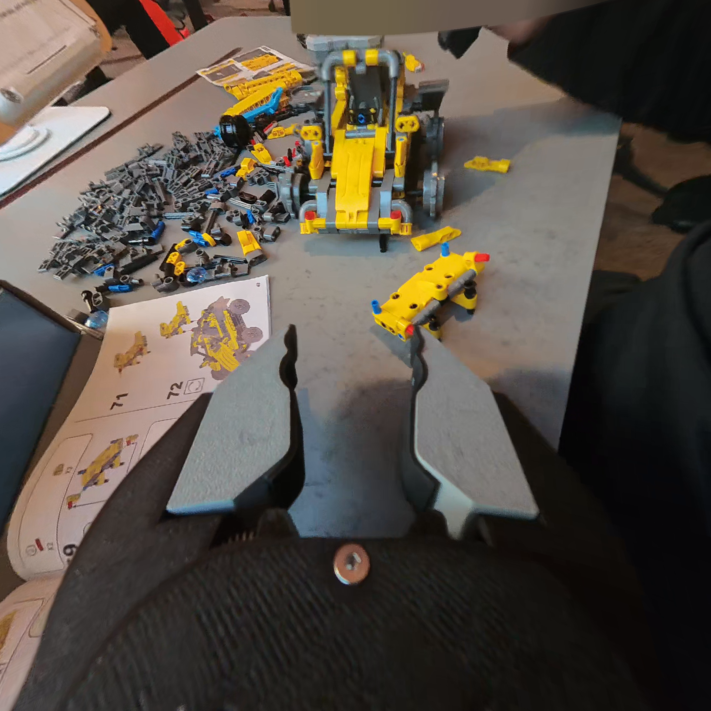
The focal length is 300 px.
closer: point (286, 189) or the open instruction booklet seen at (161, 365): the open instruction booklet seen at (161, 365)
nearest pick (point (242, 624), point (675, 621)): point (242, 624)
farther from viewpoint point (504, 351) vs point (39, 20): point (39, 20)
